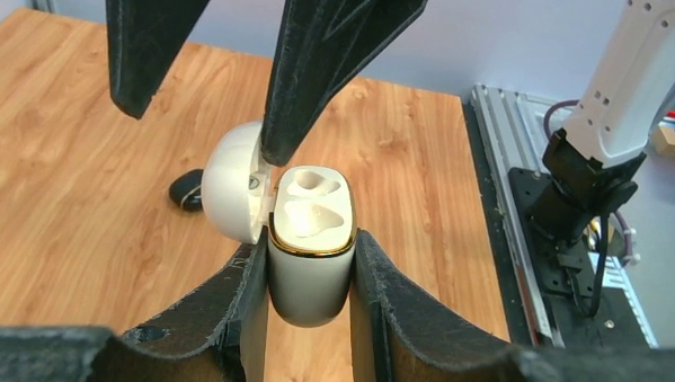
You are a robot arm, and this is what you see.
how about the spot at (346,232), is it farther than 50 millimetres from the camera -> yes
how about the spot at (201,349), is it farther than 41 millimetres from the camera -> yes
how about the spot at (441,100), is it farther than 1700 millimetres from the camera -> no
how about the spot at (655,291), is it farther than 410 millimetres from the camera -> yes
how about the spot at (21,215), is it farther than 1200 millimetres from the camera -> no
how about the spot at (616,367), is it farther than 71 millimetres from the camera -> no
